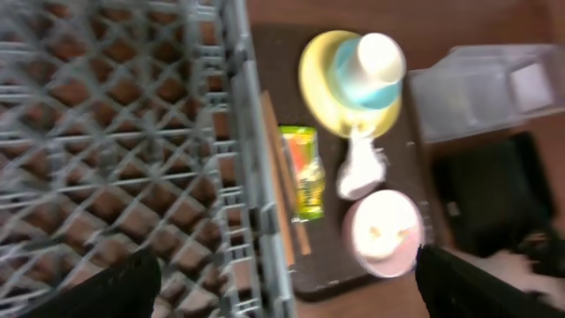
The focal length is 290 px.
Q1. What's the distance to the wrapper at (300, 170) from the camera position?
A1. About 417 mm

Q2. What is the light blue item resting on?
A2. The light blue item is resting on a round yellow plate.

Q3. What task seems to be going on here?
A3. A gripper seems to be handling or sorting dishes and small items beside a wire rack.

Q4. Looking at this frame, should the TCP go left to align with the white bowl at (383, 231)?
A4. Nope

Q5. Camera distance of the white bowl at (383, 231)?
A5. About 441 mm

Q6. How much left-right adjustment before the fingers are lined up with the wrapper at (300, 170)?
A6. 23 mm right

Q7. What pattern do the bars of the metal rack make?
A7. A criss-cross grid

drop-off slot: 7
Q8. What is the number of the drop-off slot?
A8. The drop-off slot is number 7.

